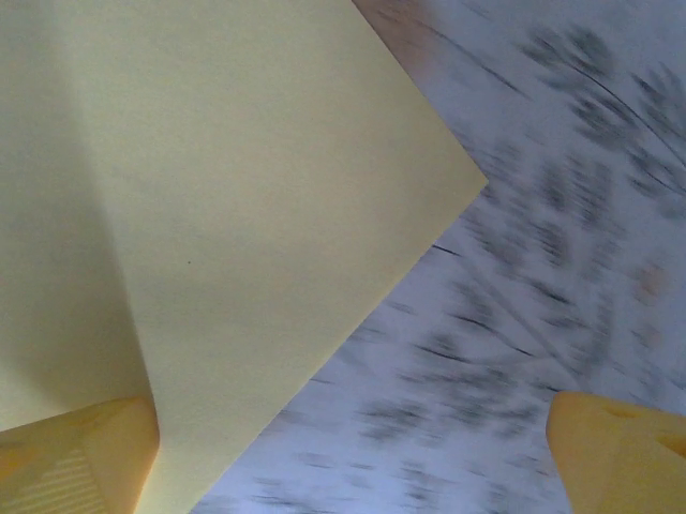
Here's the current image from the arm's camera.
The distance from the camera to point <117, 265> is 8.5 centimeters.
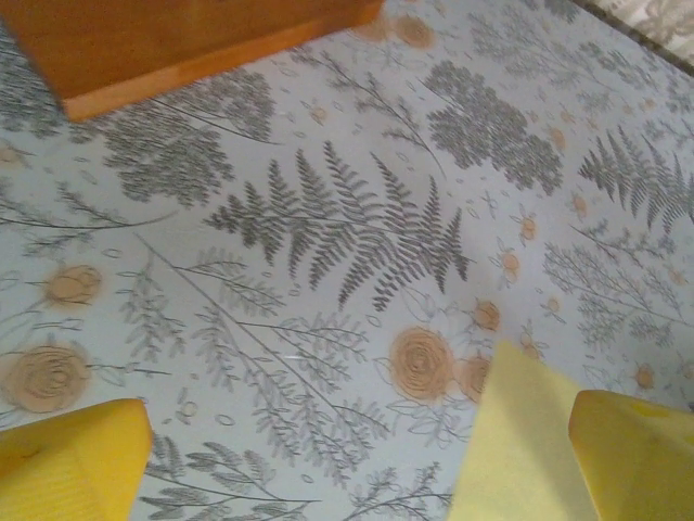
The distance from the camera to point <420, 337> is 24.1 centimeters.
